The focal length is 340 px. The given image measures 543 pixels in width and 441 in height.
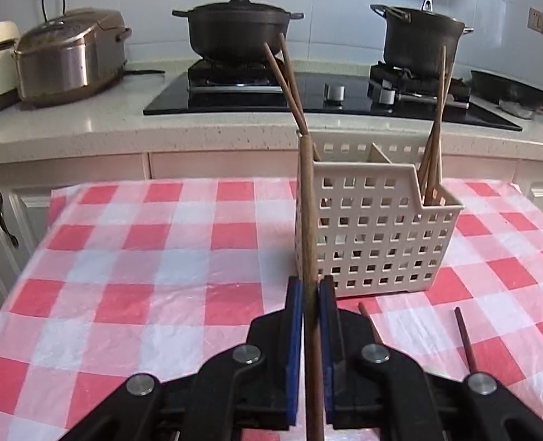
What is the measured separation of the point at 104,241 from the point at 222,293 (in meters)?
0.183

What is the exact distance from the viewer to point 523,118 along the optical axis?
751 mm

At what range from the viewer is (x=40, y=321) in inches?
11.19

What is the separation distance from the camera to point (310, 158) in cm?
16.8

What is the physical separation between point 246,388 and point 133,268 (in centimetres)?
32.9

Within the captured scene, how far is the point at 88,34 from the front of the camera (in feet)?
1.980

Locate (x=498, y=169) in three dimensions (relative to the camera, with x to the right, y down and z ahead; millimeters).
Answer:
(463, -101, 589)

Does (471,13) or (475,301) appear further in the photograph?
(471,13)

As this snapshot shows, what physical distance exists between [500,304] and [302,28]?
952mm

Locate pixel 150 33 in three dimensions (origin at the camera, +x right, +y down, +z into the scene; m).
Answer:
(-0.391, -0.569, 0.908)

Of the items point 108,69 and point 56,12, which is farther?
point 56,12

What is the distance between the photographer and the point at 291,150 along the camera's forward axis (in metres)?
0.531

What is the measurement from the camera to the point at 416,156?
33.1 cm

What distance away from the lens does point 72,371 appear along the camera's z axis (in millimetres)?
243

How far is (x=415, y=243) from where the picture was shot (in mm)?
297

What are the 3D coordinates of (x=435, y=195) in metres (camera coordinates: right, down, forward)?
(0.165, -0.024, 0.319)

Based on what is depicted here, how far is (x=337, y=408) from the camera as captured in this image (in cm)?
6.4

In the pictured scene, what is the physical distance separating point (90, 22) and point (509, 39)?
1.411 m

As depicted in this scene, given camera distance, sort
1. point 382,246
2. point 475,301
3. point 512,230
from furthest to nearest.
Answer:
point 512,230 > point 475,301 > point 382,246

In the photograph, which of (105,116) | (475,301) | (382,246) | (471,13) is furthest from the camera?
(471,13)

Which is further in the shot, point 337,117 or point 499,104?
point 499,104

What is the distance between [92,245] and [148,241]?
0.255 feet

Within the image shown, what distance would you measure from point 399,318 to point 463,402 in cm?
26.8
